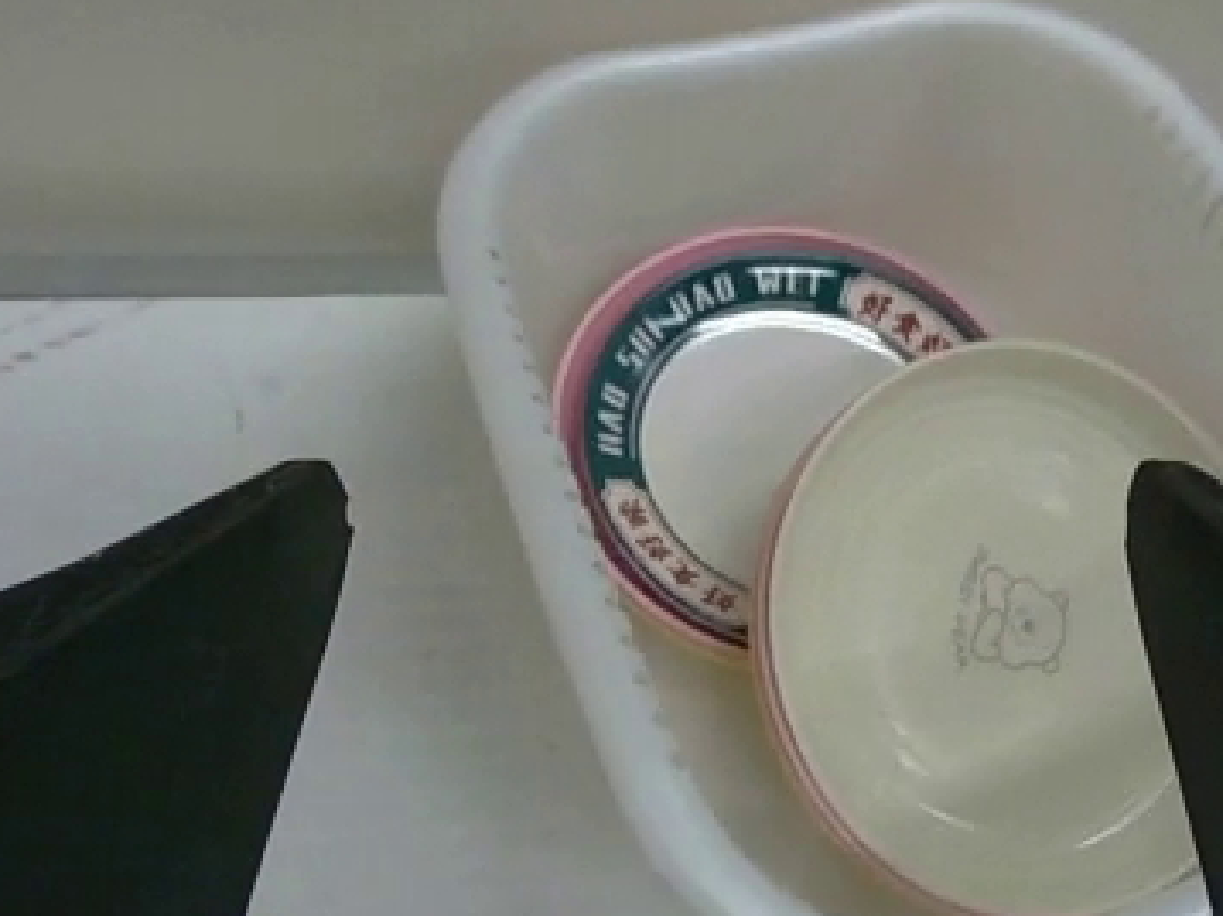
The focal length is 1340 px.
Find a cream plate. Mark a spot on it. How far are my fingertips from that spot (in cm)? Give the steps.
Where the fingertips would meet: pixel (752, 490), depth: about 14.9 cm
Cream plate: pixel (951, 651), depth: about 47.0 cm
Forward = object depth - fingertip depth = 47.0 - 14.9 = 32.1 cm
Right of the fingertips: about 5.7 cm
Down from the fingertips: about 9.2 cm
Total distance = sqrt(forward^2 + right^2 + down^2) = sqrt(32.1^2 + 5.7^2 + 9.2^2) = 33.9 cm
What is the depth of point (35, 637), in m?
0.091
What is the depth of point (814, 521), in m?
0.458
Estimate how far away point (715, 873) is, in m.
0.321
